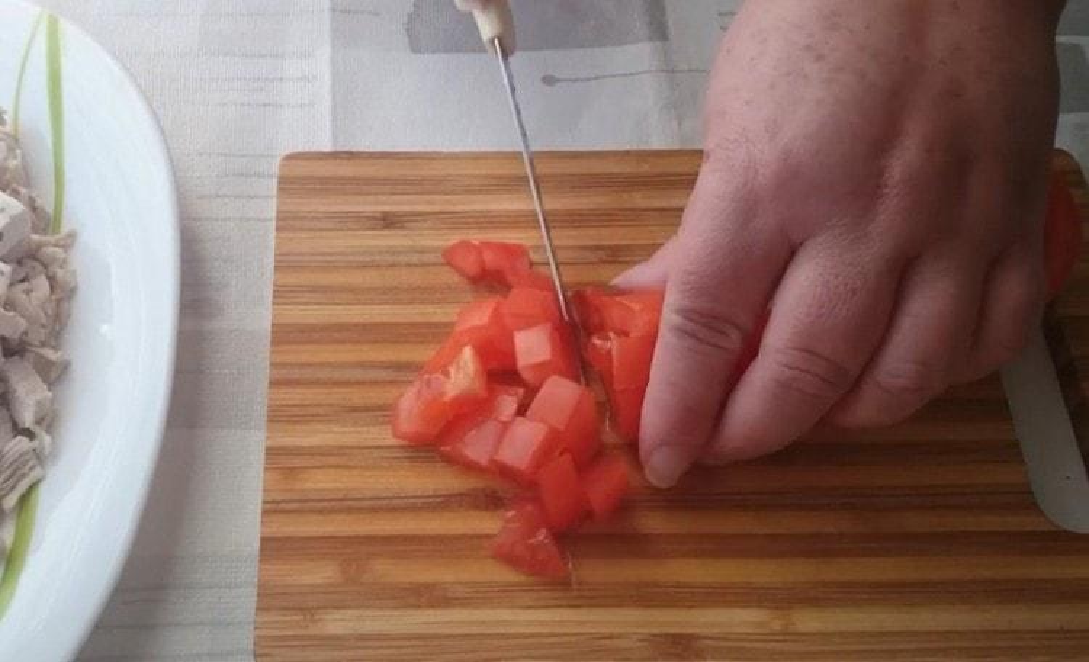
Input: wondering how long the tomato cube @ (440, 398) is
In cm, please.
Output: 2.8 cm
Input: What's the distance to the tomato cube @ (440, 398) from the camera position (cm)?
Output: 50.2 cm
